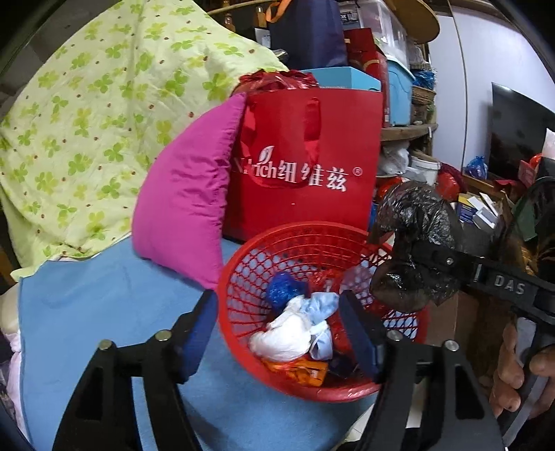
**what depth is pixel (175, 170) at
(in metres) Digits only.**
0.366

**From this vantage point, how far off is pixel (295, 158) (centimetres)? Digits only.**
33.5

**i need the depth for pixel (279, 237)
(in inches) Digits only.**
11.6

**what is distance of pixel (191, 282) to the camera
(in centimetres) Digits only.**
40.3

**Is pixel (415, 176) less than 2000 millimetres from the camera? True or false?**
True.

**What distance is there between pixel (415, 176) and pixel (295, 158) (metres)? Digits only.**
1.085

